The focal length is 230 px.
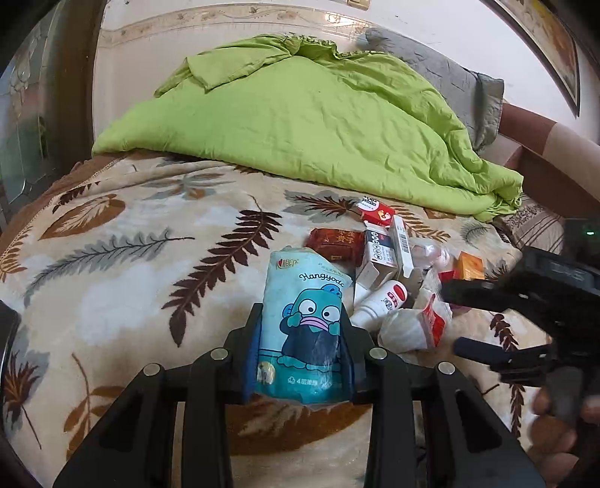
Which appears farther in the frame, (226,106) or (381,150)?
(381,150)

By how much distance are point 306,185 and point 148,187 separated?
0.31m

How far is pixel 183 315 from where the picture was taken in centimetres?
16.8

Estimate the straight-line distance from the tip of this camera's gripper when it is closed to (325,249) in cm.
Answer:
14.5

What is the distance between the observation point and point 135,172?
0.38 m

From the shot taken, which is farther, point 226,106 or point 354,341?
point 226,106

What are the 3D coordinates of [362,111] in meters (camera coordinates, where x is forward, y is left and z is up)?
(0.524, -0.171, 0.373)

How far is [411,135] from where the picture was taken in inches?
21.65

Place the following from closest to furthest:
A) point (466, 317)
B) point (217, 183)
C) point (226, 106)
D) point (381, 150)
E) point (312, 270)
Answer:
point (312, 270), point (466, 317), point (217, 183), point (226, 106), point (381, 150)

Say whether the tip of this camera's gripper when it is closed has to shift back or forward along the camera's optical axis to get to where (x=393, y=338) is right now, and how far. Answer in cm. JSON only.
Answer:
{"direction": "forward", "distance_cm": 3.7}

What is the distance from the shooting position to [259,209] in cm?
33.8

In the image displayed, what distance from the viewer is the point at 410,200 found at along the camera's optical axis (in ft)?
1.58

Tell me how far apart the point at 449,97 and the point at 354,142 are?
21.98 inches

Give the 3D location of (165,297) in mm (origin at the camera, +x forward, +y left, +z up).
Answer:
(176, 117, -42)

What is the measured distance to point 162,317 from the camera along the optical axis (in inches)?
6.24

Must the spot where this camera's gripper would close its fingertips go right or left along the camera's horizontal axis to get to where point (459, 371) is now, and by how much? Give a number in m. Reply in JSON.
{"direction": "right", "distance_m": 0.059}

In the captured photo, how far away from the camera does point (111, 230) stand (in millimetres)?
235

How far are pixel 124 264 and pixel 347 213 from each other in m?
0.34

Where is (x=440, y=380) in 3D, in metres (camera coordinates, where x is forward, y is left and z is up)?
(0.059, -0.049, -0.045)

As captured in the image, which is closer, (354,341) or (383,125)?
(354,341)

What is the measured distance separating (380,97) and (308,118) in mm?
311

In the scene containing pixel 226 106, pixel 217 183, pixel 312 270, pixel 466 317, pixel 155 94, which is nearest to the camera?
pixel 312 270

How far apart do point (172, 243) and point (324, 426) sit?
0.24m

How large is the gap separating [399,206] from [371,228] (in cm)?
23.0

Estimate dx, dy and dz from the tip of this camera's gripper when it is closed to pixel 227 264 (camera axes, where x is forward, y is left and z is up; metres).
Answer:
(0.104, 0.076, 0.020)

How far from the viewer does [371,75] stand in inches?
22.38

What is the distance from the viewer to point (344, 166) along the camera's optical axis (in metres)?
0.47
